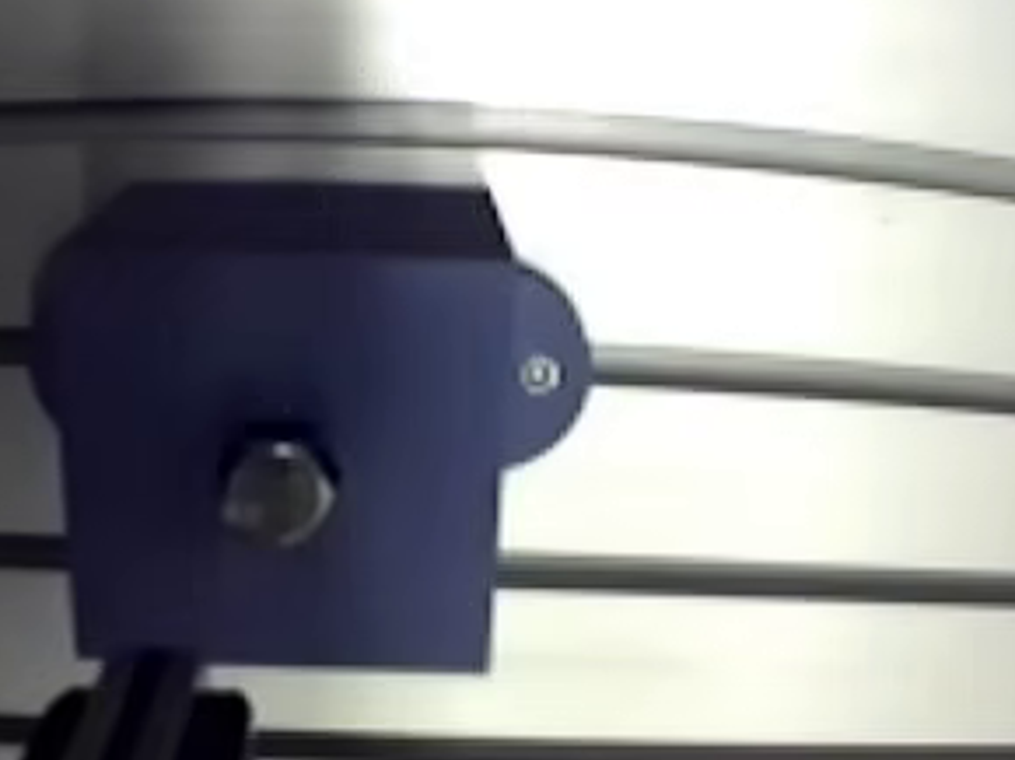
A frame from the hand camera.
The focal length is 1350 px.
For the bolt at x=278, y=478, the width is 0.017m.
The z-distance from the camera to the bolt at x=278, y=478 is 0.211m.
